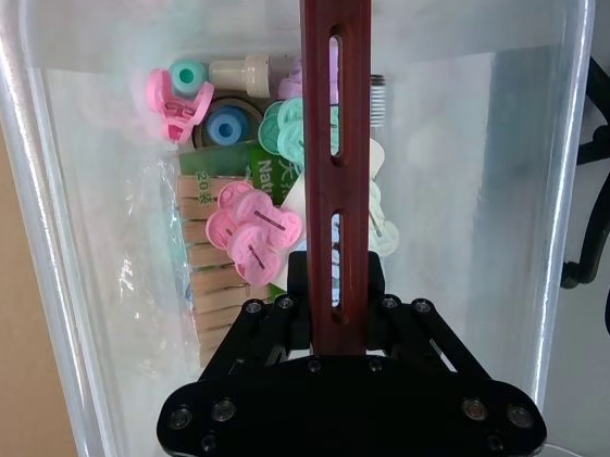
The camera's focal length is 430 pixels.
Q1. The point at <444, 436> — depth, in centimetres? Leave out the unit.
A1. 10.3

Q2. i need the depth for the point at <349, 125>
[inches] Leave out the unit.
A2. 5.5

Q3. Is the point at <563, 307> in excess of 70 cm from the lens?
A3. yes

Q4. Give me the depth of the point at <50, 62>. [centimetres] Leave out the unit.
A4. 14.3

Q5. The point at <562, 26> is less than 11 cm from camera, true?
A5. no

